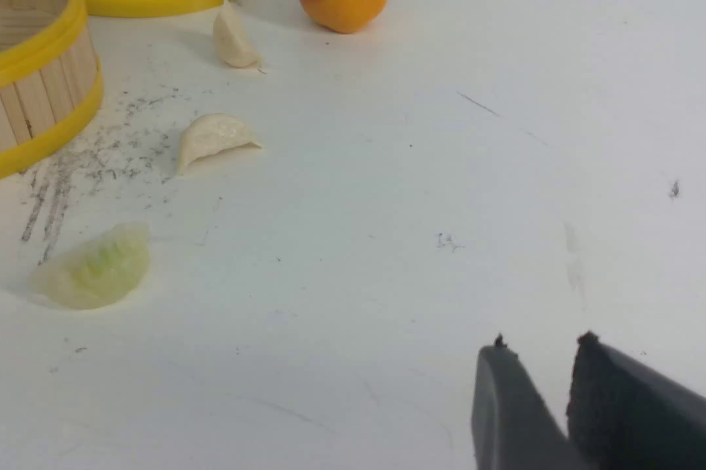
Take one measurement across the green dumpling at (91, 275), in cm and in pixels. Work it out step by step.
Physical size ≈ 5.2 cm
Endpoints: (48, 298), (149, 246)
Apparent size = √((149 - 48)² + (298 - 246)²) = 114 px
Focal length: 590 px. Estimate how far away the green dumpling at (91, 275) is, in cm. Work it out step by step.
Distance = focal length · physical size / apparent size = 590 · 5.2 / 114 = 26.9 cm
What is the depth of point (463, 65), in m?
0.466
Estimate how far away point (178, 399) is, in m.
0.240
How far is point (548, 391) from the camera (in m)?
0.248
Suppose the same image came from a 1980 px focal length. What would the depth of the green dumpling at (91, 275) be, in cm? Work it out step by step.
Distance = focal length · physical size / apparent size = 1980 · 5.2 / 114 = 90.3 cm
